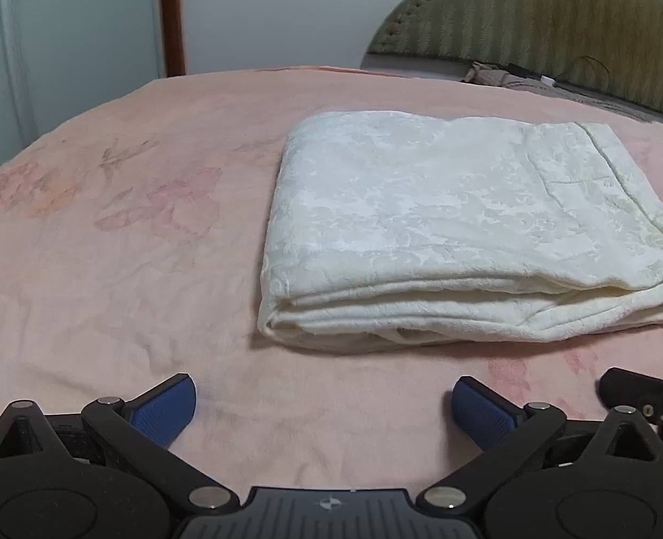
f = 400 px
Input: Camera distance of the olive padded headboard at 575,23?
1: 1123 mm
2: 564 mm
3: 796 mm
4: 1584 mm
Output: 1
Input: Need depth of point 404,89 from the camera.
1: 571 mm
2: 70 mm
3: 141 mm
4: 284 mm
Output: 1
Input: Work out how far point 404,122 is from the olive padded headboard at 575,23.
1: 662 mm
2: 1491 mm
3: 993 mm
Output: 2
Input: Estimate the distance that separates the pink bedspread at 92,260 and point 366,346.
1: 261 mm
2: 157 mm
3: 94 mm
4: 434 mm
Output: 2
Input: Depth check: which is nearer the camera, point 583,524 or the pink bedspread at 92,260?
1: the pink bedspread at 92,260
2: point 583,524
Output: 2
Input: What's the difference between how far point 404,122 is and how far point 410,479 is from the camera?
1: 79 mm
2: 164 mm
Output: 2
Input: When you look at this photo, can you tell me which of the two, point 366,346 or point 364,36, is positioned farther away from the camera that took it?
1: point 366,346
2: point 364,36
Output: 2
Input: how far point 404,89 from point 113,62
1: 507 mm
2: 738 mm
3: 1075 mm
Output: 3
